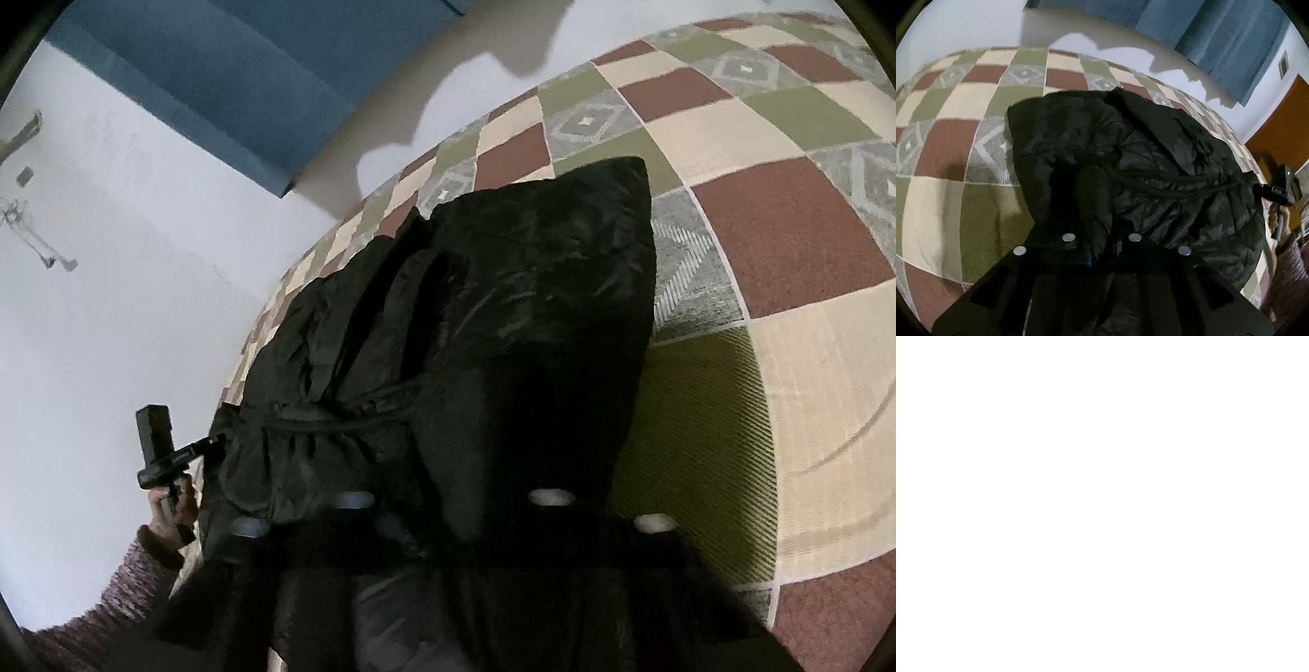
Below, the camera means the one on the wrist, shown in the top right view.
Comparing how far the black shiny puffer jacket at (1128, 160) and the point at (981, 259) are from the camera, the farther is the black shiny puffer jacket at (1128, 160).
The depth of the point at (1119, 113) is 22 cm.
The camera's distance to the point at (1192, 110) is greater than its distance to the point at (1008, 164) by 39 cm.
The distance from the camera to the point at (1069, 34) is 41 cm.
